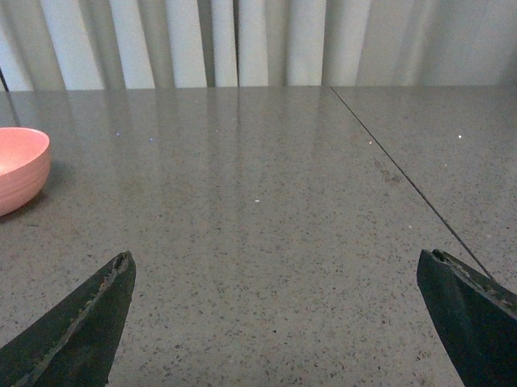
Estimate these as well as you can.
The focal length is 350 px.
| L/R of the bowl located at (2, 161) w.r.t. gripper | Left |
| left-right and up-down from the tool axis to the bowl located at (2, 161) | Left: 27 cm, then down: 10 cm |
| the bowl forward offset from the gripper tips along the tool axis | 27 cm |
